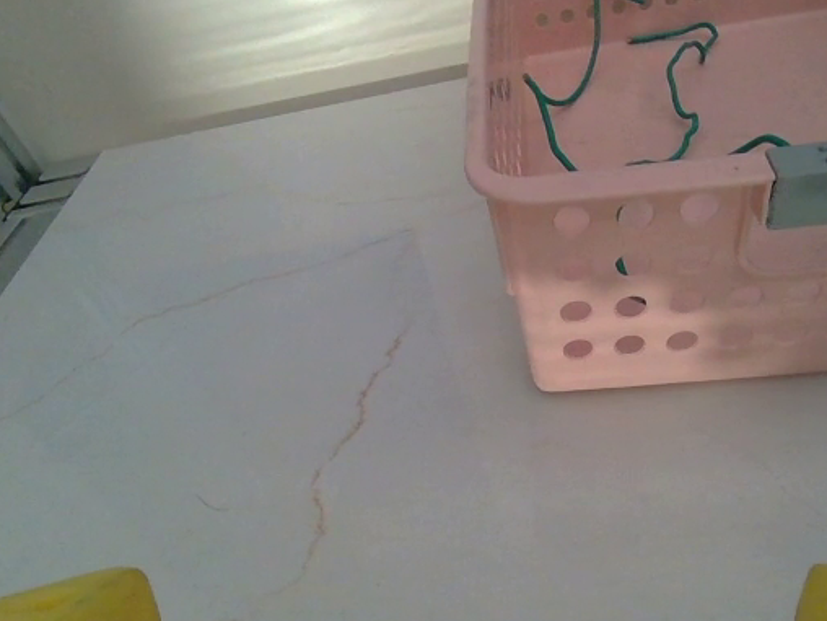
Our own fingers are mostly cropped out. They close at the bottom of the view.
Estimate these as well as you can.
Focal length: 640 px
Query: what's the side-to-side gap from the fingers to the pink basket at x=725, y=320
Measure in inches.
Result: It comes to 2.7 inches to the right.
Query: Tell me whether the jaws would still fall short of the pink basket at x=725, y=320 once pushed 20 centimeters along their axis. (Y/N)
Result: N.
